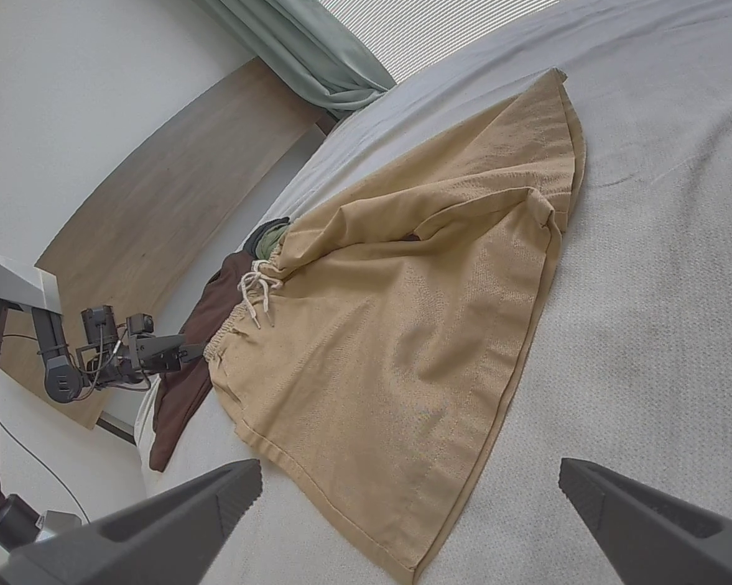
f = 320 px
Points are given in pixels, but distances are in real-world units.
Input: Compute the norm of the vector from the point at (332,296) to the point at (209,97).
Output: 116.5 cm.
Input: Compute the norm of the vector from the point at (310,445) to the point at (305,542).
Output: 7.3 cm.
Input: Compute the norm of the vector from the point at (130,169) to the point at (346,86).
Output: 86.4 cm.
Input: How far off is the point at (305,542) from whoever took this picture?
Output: 17.8 cm.
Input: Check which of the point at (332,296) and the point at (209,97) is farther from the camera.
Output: The point at (209,97).
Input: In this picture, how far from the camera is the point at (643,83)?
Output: 19.9 cm.
